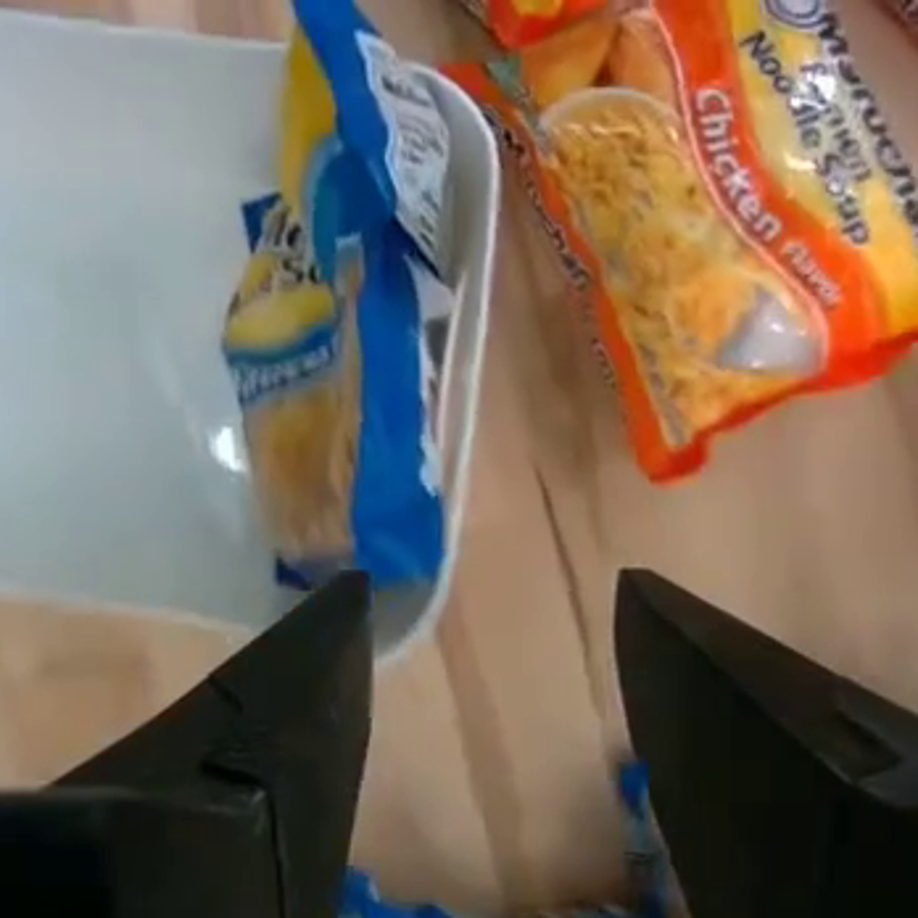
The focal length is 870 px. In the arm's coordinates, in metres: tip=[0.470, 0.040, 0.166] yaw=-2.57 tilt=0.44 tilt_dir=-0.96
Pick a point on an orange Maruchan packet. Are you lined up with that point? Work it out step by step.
Orange Maruchan packet: at (763, 273)
Where the gripper would land: (480, 574)
Offset right in the image ≈ 0.077 m
Offset up in the image ≈ 0.084 m
Image right, in the arm's axes = (cos(yaw), sin(yaw)) = (cos(-2.57), sin(-2.57)) = (-0.841, -0.541)
Image up, in the arm's axes = (-sin(yaw), cos(yaw)) = (0.541, -0.841)
Move = offset right × image right + offset up × image up = 0.077 × (-0.841, -0.541) + 0.084 × (0.541, -0.841) = (-0.019, -0.112) m
Goal = tip + move = (0.470, 0.040) + (-0.019, -0.112) = (0.451, -0.072) m
Length of the move = √((-0.019)² + (-0.112)²) = 0.114 m
Lined up (within 0.02 m)? 0.114 ≥ 0.02, so no
